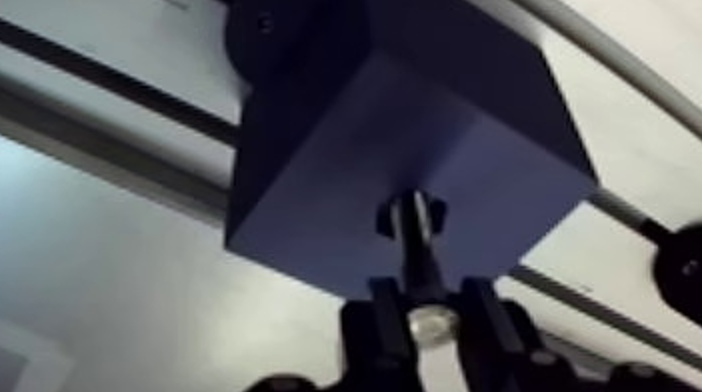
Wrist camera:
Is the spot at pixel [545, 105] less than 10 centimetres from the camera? no
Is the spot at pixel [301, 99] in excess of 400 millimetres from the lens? no
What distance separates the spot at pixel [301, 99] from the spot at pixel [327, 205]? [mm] around 29 millimetres
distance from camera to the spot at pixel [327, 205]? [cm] around 20.0 centimetres
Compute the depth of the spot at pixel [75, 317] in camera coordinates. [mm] around 314 millimetres
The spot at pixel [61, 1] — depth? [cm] around 23.1 centimetres
